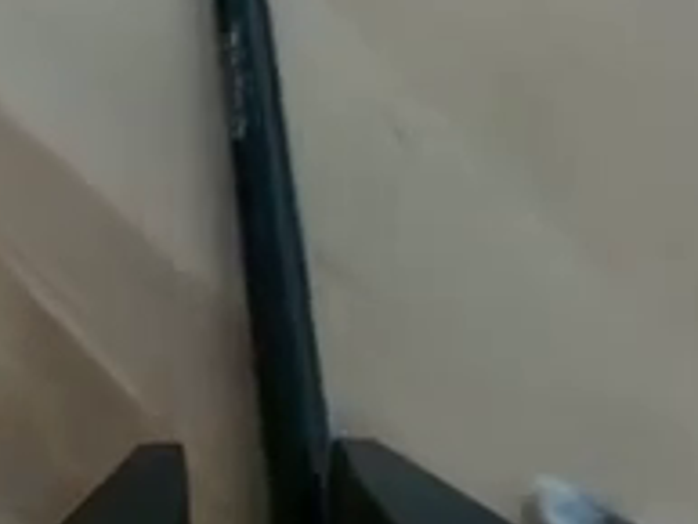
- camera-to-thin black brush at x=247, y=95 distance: 12 centimeters
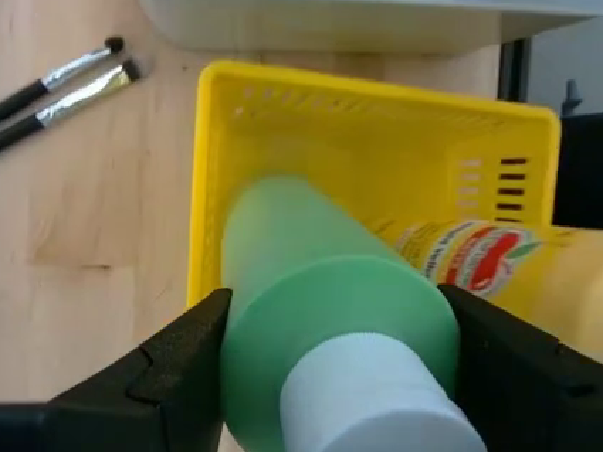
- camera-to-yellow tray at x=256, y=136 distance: 21 centimeters
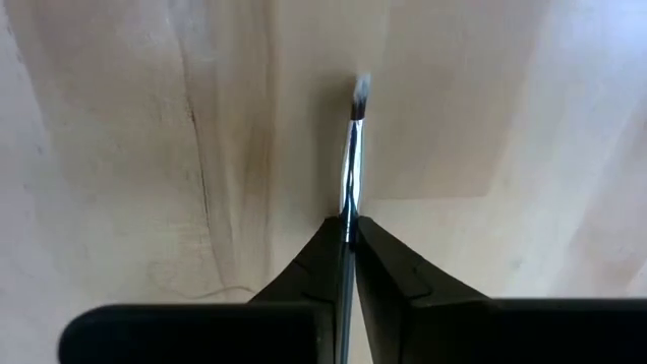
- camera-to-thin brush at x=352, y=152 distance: 10 centimeters
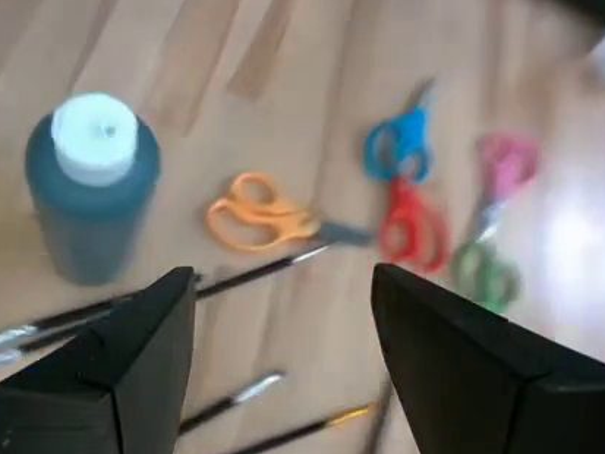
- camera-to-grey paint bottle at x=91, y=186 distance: 16 centimeters
